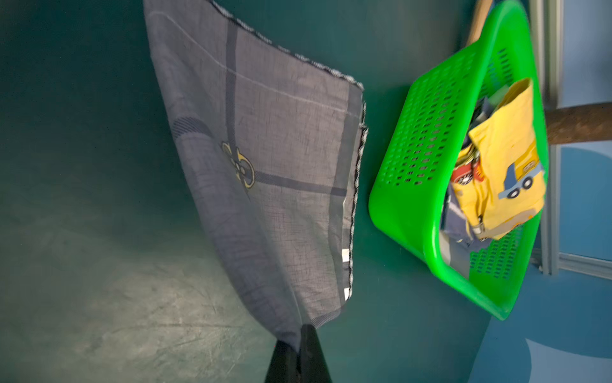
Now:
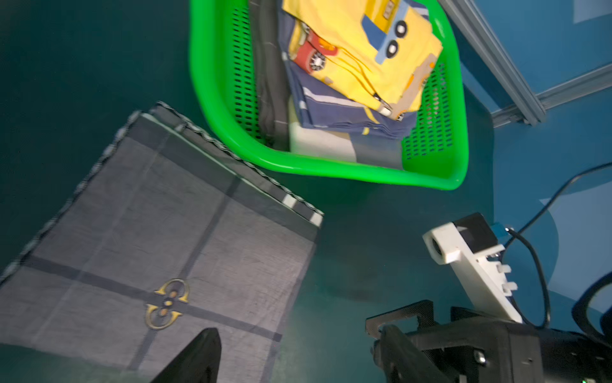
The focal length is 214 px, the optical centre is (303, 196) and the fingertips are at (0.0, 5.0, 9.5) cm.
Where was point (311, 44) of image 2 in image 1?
[472, 167]
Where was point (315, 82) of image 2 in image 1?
[451, 191]
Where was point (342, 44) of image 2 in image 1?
[488, 176]
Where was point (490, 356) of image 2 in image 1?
out of view
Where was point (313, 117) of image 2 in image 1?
[446, 223]
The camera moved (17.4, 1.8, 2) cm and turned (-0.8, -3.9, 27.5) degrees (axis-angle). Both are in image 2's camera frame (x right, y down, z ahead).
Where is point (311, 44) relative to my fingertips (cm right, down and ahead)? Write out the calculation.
Match in image 1: (472, 167)
Lens distortion: small
With the camera's turn undone = (472, 167) rotated by (0.8, 3.9, -27.5) degrees = (461, 80)
Parallax in x = 461 − 311 = 150 px
Pixels from centre = 461 − 303 = 158 px
Depth = (focal length × move right − pixels from centre × move ahead) / parallax = (214 × 17.4 − 158 × 2) / 150 = (3723.6 − 316) / 150 = 3407.6 / 150 = 22.7 cm
Right of the camera ≈ 0.9 cm
Down from the camera ≈ -15.0 cm
Offset = (right, down, depth) − fingertips = (0.9, -15.0, 22.7) − (0.0, 5.0, 9.5) = (0.9, -20.0, 13.2) cm
Would the fingertips close on that exact spot? no
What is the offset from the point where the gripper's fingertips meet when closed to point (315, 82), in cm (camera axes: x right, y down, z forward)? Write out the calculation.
Match in image 1: (451, 191)
Lens distortion: small
With the camera's turn undone = (451, 191) rotated by (0.8, 3.9, -27.5) degrees = (452, 113)
Parallax in x = 452 − 315 = 137 px
Pixels from centre = 452 − 303 = 149 px
Depth = (focal length × move right − pixels from centre × move ahead) / parallax = (214 × 17.4 − 149 × 2) / 137 = (3723.6 − 298) / 137 = 3425.6 / 137 = 25.0 cm
Right of the camera ≈ 1.4 cm
Down from the camera ≈ -12.4 cm
Offset = (right, down, depth) − fingertips = (1.4, -12.4, 25.0) − (0.0, 5.0, 9.5) = (1.4, -17.4, 15.5) cm
Would the fingertips close on that exact spot? no
